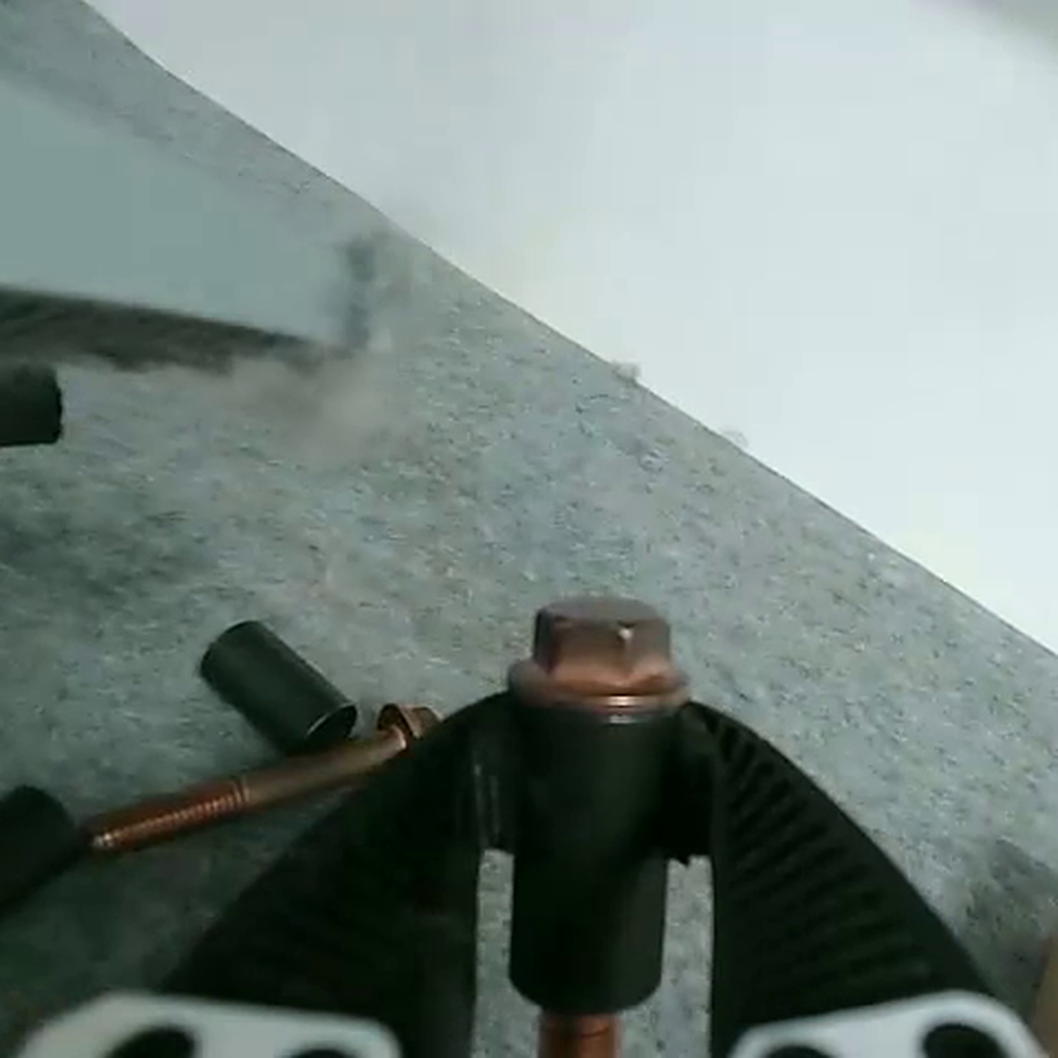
The nearer to the camera, of the loose sleeve at pixel 276,686 and the dark sleeve at pixel 587,847, is the dark sleeve.
The camera is separated from the loose bolt at pixel 254,781 by 20.9 centimeters.
At full length, the loose sleeve at pixel 276,686 measures close to 3.7 centimeters.
